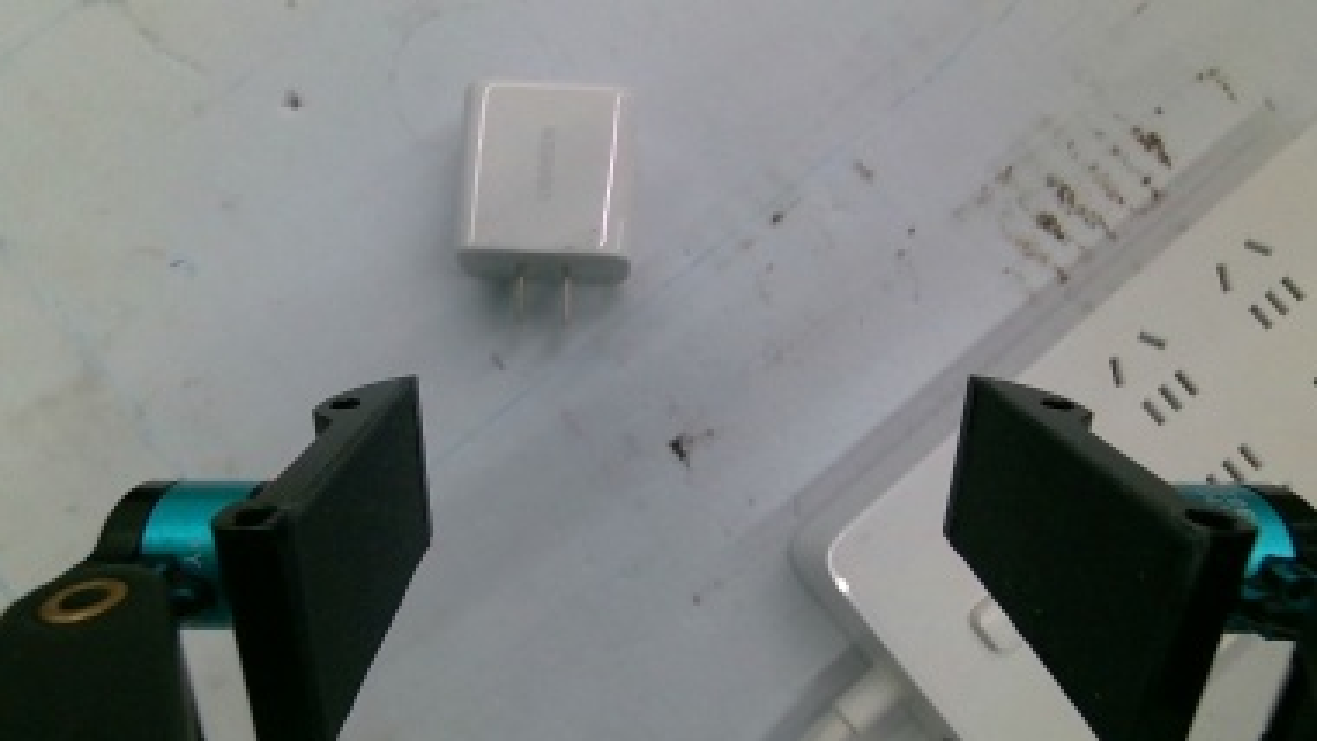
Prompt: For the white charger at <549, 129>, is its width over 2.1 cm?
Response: Yes.

